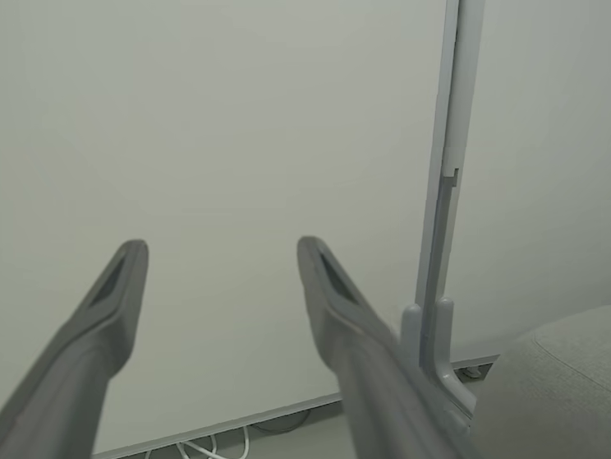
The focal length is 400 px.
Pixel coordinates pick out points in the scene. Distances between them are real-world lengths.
| spatial distance point (x=607, y=194) to point (x=34, y=181) | 113.8 cm |
| nearer to lens (point (x=218, y=108) / point (x=581, y=44)) | point (x=218, y=108) |
| foreground pick, point (x=531, y=390) vs point (x=440, y=165) | point (x=531, y=390) |
| range to point (x=607, y=194) | 98.7 cm |
| closer one (point (x=34, y=181), point (x=533, y=152)) | point (x=34, y=181) |
| point (x=440, y=165) distance from point (x=533, y=152) | 21.7 cm |
